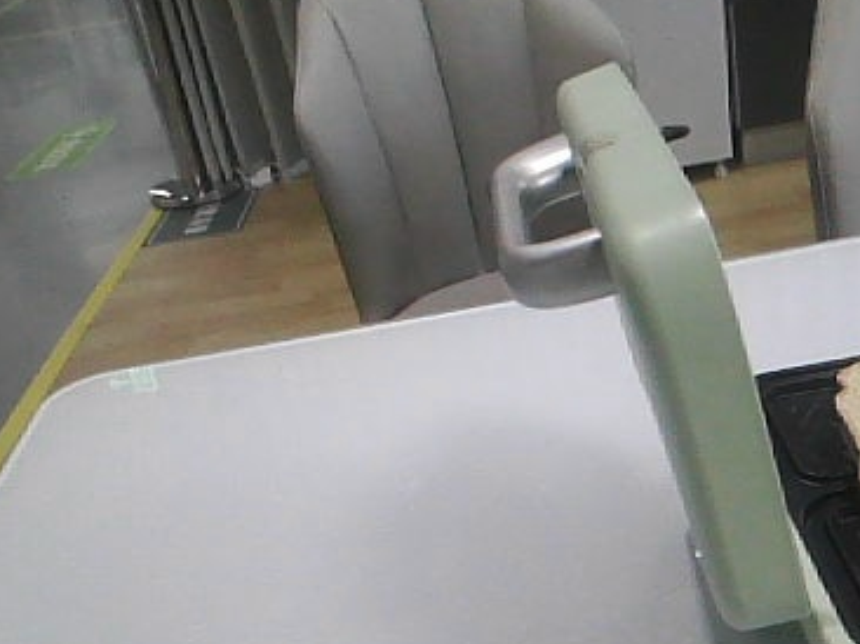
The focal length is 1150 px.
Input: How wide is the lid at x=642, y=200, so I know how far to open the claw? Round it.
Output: 3 centimeters.
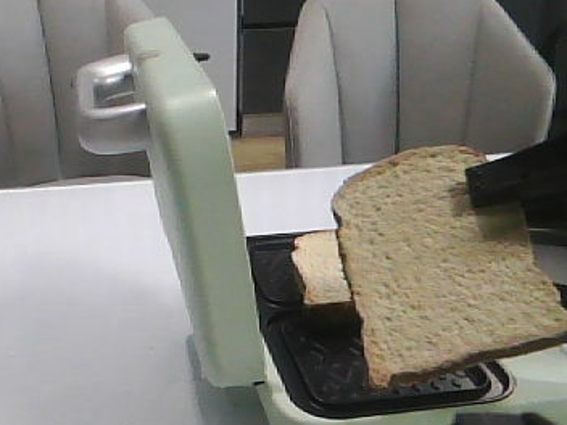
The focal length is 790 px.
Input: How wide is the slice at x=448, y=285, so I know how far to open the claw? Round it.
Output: 9 centimeters.
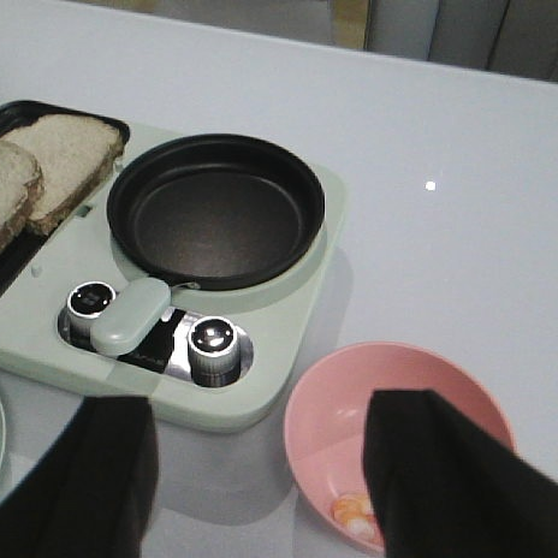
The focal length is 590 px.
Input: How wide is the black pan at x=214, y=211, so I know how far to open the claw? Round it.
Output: 16 centimeters.
